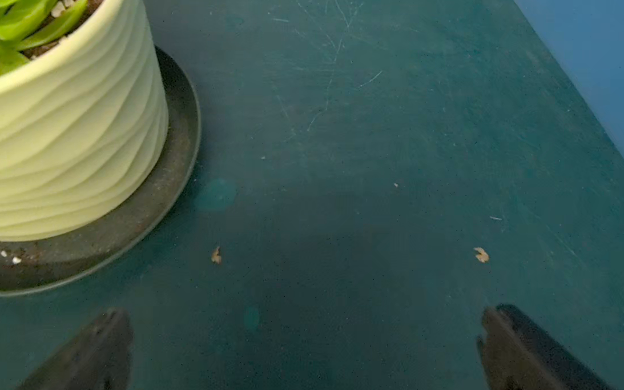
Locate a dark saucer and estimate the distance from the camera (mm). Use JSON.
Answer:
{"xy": [35, 257], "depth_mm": 166}

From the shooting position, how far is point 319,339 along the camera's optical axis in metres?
0.182

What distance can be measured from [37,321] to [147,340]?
0.045m

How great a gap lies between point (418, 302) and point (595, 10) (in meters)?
0.276

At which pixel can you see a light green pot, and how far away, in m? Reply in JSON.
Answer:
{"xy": [18, 139], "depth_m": 0.112}

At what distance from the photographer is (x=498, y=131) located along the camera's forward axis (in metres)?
0.251

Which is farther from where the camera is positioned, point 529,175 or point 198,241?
point 529,175

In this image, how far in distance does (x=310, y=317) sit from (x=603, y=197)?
190 millimetres

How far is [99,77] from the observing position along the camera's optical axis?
12.0 centimetres

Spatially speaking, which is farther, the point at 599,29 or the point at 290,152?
the point at 599,29

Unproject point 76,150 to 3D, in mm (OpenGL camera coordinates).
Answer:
(-82, 15, -128)

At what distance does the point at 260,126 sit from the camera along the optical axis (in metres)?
0.222

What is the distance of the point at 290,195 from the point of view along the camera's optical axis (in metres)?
0.208

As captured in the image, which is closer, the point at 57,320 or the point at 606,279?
the point at 57,320

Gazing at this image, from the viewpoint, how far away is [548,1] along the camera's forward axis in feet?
1.109

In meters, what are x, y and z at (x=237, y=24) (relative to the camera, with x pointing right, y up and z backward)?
(-0.053, 0.113, -0.255)

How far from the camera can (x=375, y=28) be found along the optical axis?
0.275m

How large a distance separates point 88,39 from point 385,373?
16.8 centimetres

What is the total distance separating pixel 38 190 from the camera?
0.132 m
